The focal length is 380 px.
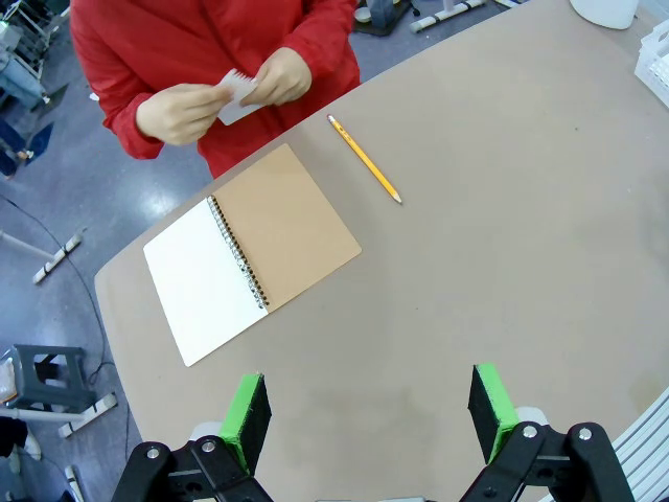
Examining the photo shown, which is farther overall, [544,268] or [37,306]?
[37,306]

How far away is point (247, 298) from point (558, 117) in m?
0.497

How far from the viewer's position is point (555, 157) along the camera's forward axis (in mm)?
430

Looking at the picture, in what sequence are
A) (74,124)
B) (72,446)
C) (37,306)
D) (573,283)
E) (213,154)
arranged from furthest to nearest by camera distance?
1. (74,124)
2. (37,306)
3. (72,446)
4. (213,154)
5. (573,283)

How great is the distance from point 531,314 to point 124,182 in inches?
80.25

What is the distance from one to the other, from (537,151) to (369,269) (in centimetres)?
27.5

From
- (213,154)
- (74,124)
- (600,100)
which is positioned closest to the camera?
(600,100)

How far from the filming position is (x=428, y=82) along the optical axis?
51.5cm

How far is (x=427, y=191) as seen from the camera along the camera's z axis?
0.462 metres

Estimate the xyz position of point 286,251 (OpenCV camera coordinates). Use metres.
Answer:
(-0.059, -0.004, 0.485)

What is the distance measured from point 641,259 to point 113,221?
2094 millimetres

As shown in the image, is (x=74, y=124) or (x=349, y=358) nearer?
(x=349, y=358)

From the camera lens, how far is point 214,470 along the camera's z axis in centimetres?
8.4

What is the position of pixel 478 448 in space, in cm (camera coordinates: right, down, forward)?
(15.8, 21.0, 35.4)

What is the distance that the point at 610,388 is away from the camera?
0.330m

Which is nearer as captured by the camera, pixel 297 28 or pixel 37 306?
pixel 297 28

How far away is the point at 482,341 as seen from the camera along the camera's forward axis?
39.1 cm

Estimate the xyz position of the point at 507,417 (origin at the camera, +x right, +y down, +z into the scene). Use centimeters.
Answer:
(5.1, 4.8, 9.6)

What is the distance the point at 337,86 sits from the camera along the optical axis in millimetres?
646

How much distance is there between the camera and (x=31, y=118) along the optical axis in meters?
2.586

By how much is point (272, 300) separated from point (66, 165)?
2.472 meters

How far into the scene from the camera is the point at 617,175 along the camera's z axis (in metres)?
0.398

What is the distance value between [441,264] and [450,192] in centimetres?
9.3
